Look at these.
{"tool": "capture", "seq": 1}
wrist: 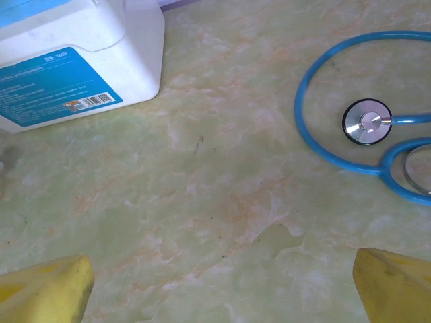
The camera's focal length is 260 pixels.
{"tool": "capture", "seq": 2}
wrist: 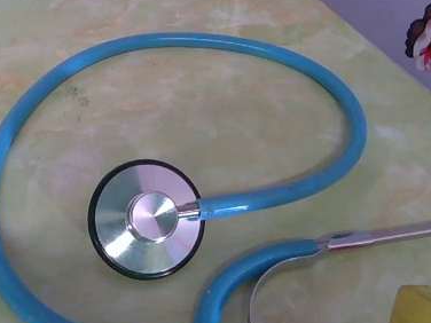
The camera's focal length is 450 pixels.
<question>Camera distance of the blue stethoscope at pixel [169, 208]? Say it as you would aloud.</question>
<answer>Seventeen centimetres.</answer>
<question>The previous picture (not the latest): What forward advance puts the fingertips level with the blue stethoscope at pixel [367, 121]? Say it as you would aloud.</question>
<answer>Seventeen centimetres.</answer>
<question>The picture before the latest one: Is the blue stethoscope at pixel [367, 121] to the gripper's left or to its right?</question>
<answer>Right.</answer>
